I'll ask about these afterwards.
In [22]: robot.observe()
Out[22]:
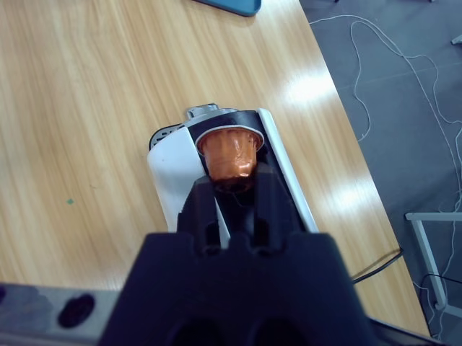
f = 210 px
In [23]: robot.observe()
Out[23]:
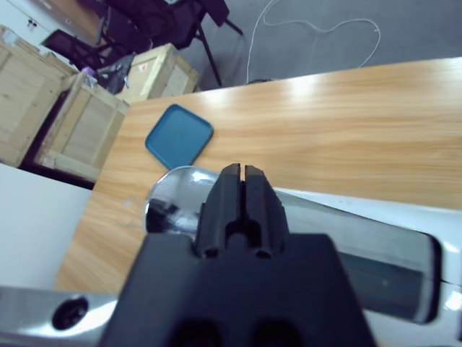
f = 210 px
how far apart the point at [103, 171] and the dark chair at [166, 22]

The direct distance between the point at [103, 171] and the dark chair at [166, 22] works out to 1340 mm.

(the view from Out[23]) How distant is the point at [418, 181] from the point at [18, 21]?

In the real scene, the point at [18, 21] and the point at [418, 181] are separated by 4458 mm, point to point.

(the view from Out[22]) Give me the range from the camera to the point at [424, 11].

From the look of it, the point at [424, 11] is 2141 mm from the camera.

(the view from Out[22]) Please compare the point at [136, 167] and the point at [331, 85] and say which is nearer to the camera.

Of the point at [136, 167] and the point at [331, 85], the camera is closer to the point at [136, 167].

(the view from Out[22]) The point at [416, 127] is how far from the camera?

Looking through the camera, the point at [416, 127] is about 1758 mm away.

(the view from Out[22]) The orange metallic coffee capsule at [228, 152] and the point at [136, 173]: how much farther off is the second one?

The range offset of the point at [136, 173] beyond the orange metallic coffee capsule at [228, 152] is 204 mm.

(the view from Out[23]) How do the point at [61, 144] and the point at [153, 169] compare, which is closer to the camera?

Between the point at [61, 144] and the point at [153, 169], the one that comes first in depth is the point at [153, 169].

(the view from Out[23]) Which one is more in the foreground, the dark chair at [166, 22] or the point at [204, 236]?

In the depth comparison of the dark chair at [166, 22] and the point at [204, 236], the closer one is the point at [204, 236].

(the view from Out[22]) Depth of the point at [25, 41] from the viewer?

From the lens, the point at [25, 41] is about 289 mm away.

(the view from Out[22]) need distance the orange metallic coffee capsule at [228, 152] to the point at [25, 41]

Taking depth into account, the orange metallic coffee capsule at [228, 152] and the point at [25, 41] are 396 mm apart.

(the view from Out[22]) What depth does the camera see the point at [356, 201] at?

Seen from the camera, the point at [356, 201] lies at a depth of 443 mm.

